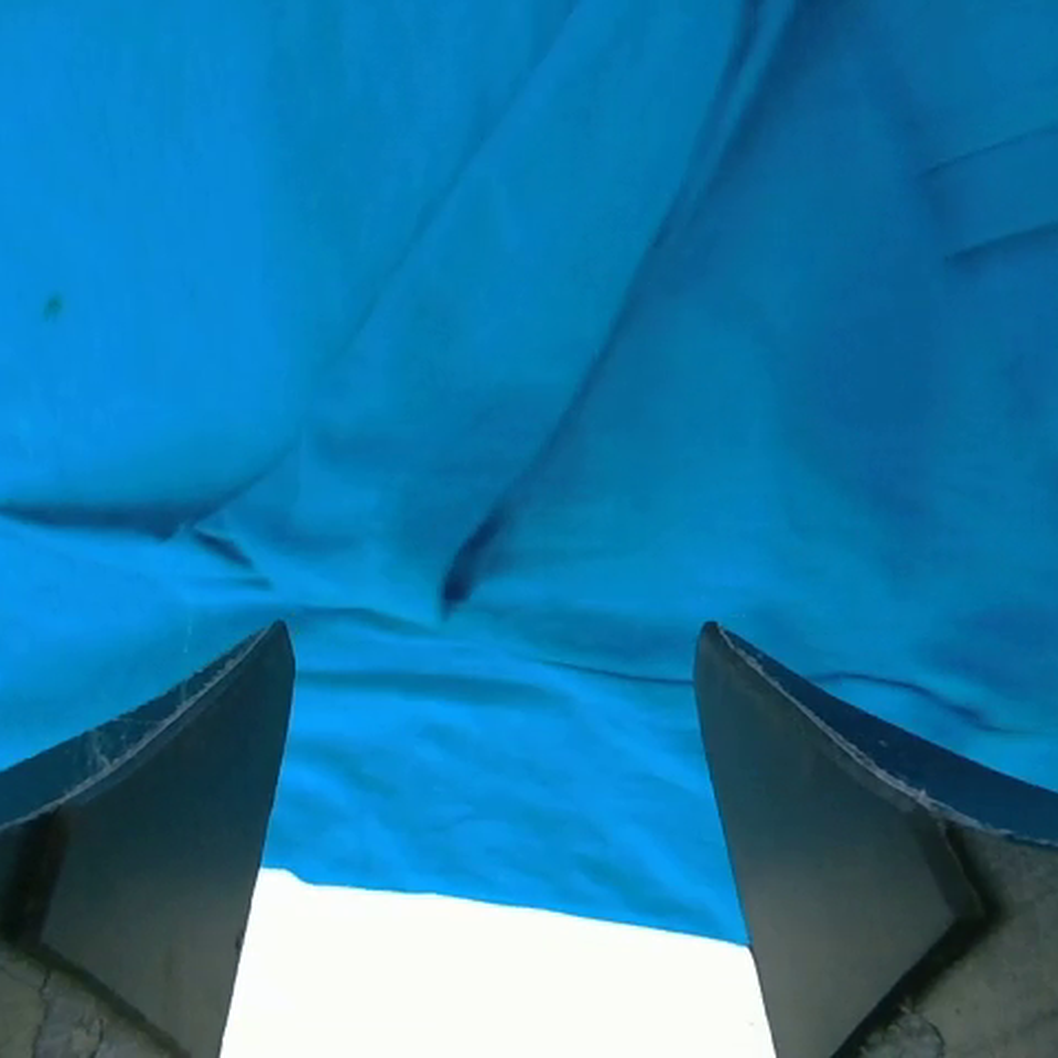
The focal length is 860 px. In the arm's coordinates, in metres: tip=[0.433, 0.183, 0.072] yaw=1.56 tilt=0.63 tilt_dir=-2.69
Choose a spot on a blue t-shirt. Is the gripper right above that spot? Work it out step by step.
Blue t-shirt: pixel (461, 333)
Spot straight below the gripper: (562, 559)
Offset right in the picture ≈ -0.023 m
Offset up in the picture ≈ 0.050 m
Picture right, in the arm's axes = (cos(yaw), sin(yaw)) = (cos(1.56), sin(1.56)) = (0.011, 1.000)
Picture up, in the arm's axes = (-sin(yaw), cos(yaw)) = (-1.000, 0.011)
Move = offset right * picture right + offset up * picture up = -0.023 * (0.011, 1.000) + 0.050 * (-1.000, 0.011) = (-0.050, -0.022) m
New position = tip + move = (0.433, 0.183) + (-0.050, -0.022) = (0.383, 0.161) m
Length of the move = sqrt((-0.050)^2 + (-0.022)^2) = 0.055 m
Lined up (within 0.02 m)? 0.055 >= 0.02, so no
